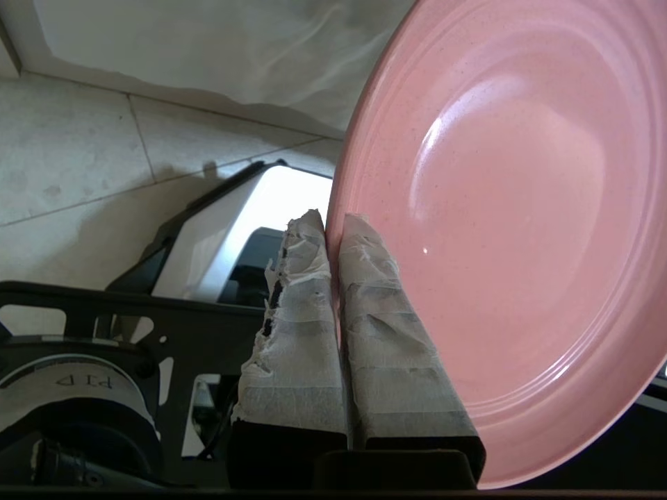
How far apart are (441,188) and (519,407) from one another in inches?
4.32

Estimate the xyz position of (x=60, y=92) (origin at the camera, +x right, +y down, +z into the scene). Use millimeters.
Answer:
(-434, -252, 676)

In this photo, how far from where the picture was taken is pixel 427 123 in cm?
15.5

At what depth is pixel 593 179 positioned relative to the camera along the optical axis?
0.665 ft

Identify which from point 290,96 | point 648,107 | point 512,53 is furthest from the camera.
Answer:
point 290,96

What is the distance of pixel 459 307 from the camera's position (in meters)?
0.188

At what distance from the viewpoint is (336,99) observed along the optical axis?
0.531 metres

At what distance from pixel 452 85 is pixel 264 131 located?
74.5 cm

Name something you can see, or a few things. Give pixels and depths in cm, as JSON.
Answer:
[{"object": "plate", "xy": [534, 207], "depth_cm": 19.3}]

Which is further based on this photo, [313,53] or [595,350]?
[313,53]

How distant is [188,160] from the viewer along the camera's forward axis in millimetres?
790

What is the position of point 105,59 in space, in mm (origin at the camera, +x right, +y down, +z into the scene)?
(-276, -231, 521)

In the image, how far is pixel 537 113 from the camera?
17.9 centimetres

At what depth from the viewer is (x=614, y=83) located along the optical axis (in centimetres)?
18.7

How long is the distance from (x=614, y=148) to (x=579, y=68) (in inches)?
1.68

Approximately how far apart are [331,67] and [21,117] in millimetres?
521

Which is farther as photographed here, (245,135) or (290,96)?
(245,135)

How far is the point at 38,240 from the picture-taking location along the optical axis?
683 mm
